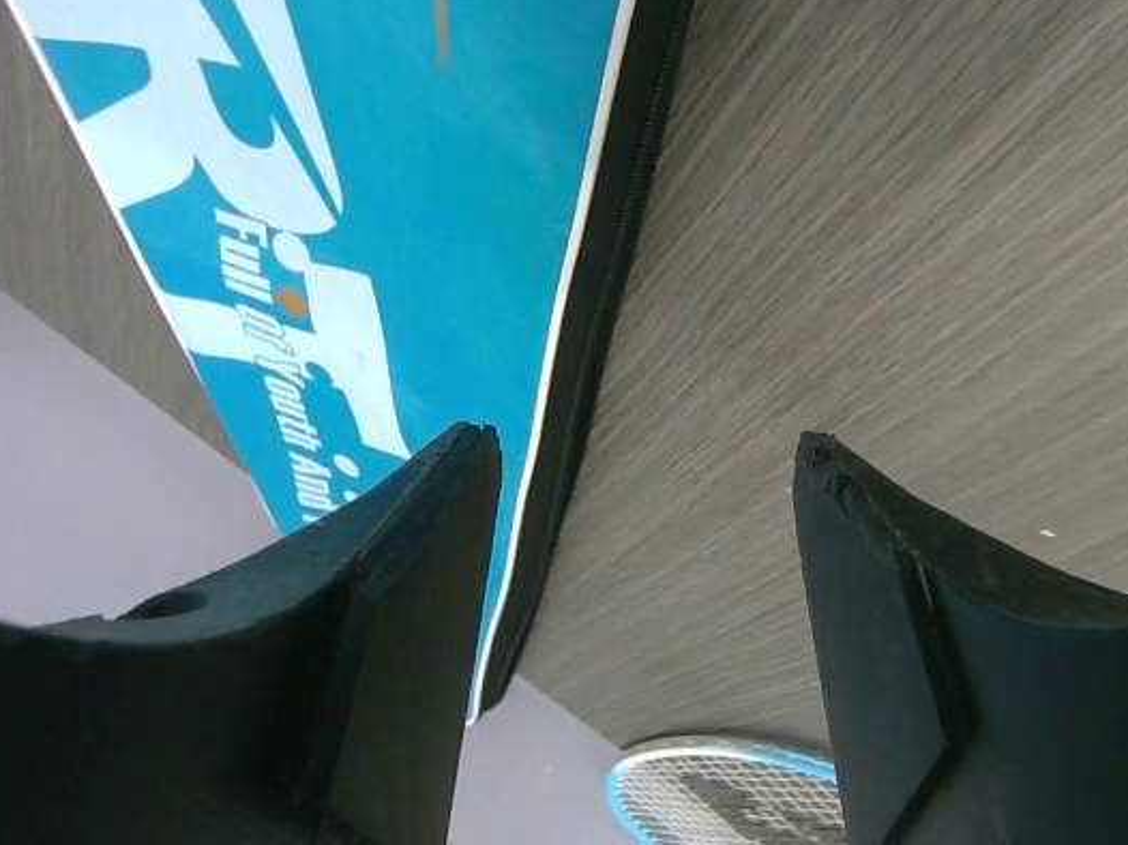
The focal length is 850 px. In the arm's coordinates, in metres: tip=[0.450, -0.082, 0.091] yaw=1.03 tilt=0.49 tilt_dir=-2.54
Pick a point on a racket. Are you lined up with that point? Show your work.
Racket: pixel (678, 790)
Going straight down, the gripper lands at: (779, 244)
Error right in the picture: about -0.022 m
Error up in the picture: about -0.335 m
Picture right, in the arm's axes = (cos(yaw), sin(yaw)) = (cos(1.03), sin(1.03)) = (0.515, 0.857)
Picture up, in the arm's axes = (-sin(yaw), cos(yaw)) = (-0.857, 0.515)
Move = error right * picture right + error up * picture up = -0.022 * (0.515, 0.857) + (-0.335) * (-0.857, 0.515) = (0.276, -0.191) m
Goal = tip + move = (0.450, -0.082) + (0.276, -0.191) = (0.726, -0.273) m
Length of the move = sqrt(0.276^2 + (-0.191)^2) = 0.336 m
Lined up (within 0.02 m)? 0.336 >= 0.02, so no
